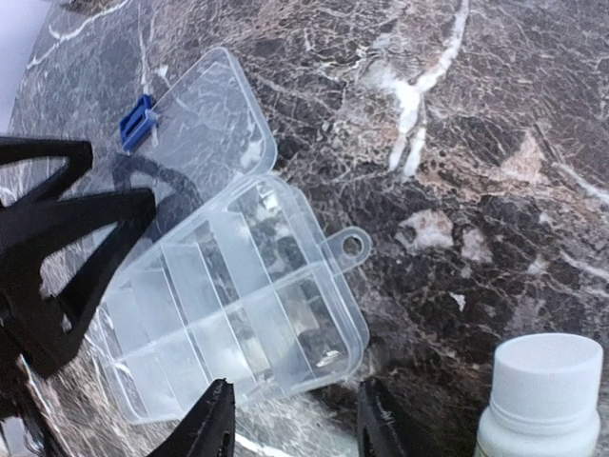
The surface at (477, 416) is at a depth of 7.9 cm.
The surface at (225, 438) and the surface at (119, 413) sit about 13.0 cm from each other.
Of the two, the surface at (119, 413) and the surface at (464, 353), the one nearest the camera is the surface at (464, 353).
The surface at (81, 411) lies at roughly 19.0 cm from the camera.
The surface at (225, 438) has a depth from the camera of 8.4 cm.
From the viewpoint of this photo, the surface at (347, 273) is 10.0 cm away.
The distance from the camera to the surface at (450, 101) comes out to 8.5 cm.
